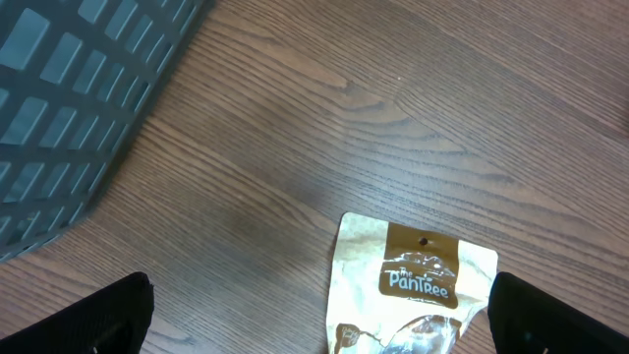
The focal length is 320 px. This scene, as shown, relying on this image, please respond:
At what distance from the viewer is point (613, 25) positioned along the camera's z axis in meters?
0.312

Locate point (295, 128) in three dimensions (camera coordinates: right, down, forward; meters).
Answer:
(-0.019, -0.047, 0.303)

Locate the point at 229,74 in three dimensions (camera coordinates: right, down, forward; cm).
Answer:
(-8.1, -9.8, 30.2)

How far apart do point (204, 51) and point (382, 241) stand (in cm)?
24.4

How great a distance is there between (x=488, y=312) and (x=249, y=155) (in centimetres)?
24.9

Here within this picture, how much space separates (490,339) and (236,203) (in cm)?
24.9

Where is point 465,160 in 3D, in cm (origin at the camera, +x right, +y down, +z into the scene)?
(14.5, -1.6, 30.7)

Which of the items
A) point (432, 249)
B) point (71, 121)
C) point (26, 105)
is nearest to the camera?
point (26, 105)

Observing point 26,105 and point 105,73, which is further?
point 105,73

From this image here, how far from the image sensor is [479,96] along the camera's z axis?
308mm

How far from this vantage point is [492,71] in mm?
309

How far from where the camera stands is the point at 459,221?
1.006 ft

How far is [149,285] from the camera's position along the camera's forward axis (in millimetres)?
93

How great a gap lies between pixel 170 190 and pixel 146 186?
23 mm

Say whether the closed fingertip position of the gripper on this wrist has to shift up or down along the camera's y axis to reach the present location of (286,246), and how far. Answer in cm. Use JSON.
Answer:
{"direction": "down", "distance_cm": 3.1}

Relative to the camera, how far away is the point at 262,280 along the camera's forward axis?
30.1cm

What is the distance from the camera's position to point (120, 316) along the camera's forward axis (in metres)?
0.080

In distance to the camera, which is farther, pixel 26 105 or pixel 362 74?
pixel 362 74

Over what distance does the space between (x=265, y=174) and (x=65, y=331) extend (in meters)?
0.241

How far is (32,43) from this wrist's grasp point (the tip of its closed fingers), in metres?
0.161

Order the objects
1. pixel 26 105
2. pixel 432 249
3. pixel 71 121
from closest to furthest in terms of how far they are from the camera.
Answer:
pixel 26 105 < pixel 71 121 < pixel 432 249

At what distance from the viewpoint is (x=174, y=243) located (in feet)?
0.984

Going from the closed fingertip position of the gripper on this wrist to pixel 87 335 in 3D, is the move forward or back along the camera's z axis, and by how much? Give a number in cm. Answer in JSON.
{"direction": "back", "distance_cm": 2.6}

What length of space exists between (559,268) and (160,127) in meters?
0.409

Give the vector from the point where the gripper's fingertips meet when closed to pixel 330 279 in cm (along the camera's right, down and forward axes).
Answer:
(1.6, 6.3, 20.6)

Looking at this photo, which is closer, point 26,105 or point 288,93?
point 26,105

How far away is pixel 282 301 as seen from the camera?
11.87 inches
